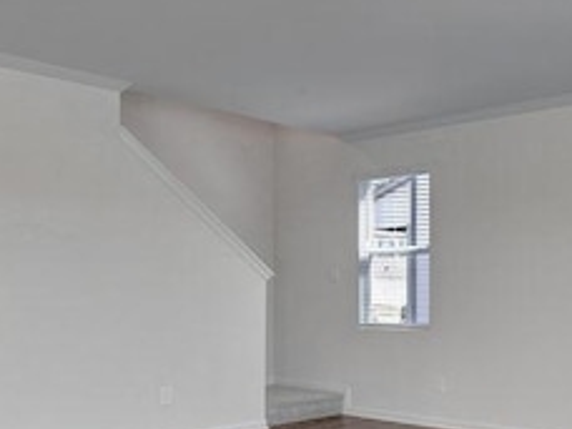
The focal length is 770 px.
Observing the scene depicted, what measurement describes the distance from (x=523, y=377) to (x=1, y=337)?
11.7 feet

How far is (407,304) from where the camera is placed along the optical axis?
21.9 ft

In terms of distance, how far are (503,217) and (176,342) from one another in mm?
2648

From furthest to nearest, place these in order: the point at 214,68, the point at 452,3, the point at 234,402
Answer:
1. the point at 234,402
2. the point at 214,68
3. the point at 452,3

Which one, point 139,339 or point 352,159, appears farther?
point 352,159

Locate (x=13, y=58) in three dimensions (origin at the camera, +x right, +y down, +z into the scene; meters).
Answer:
(-1.60, -0.93, 5.29)

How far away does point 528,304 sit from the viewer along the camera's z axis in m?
5.63

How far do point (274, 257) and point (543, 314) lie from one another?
10.3ft

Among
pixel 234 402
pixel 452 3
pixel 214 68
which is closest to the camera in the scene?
pixel 452 3

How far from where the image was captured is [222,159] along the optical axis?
7.61m

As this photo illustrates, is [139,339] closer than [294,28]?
No

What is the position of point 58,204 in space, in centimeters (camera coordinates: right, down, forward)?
(-143, -4, 552)

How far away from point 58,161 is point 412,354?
309 cm

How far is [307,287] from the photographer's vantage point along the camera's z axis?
24.8 ft

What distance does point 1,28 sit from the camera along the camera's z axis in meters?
4.72

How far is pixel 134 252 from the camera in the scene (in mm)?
5815

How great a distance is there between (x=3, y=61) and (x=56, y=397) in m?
2.14

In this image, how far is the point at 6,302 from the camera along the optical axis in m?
5.27

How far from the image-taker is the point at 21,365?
17.3 feet

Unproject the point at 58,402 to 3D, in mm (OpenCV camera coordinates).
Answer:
(-1438, 1252, 5406)

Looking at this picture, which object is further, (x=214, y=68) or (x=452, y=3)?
(x=214, y=68)

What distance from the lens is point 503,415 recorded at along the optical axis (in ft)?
18.8

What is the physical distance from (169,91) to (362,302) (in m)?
2.47
